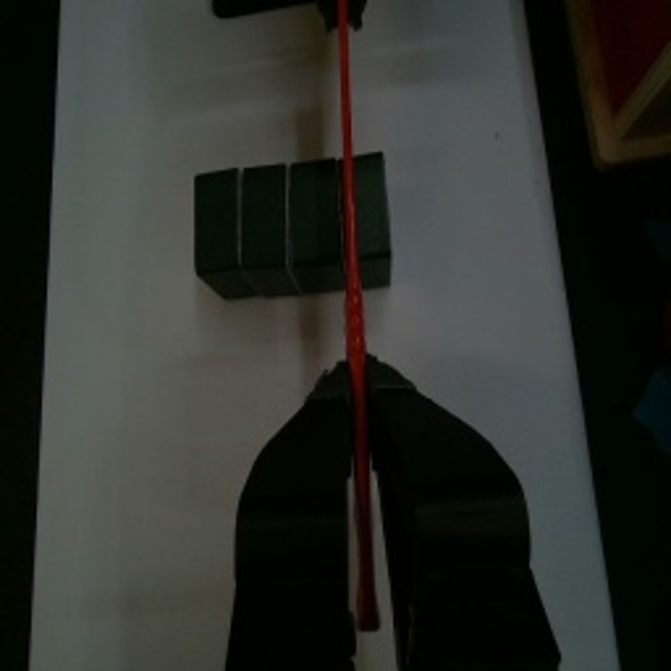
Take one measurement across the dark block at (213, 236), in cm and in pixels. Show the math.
Real size ≈ 1.7 cm
Endpoints: (194, 239), (236, 233)
Size in the image = √((236 − 194)² + (239 − 233)²) = 42 px
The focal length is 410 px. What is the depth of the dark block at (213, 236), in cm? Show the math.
Distance from the camera = focal length × real size ÷ size in the image = 410 × 1.7 ÷ 42 = 16.6 cm
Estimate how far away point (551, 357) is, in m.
0.172
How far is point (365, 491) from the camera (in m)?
0.106
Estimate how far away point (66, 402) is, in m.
0.189
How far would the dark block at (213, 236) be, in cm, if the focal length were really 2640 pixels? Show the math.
Distance from the camera = focal length × real size ÷ size in the image = 2640 × 1.7 ÷ 42 = 106.9 cm
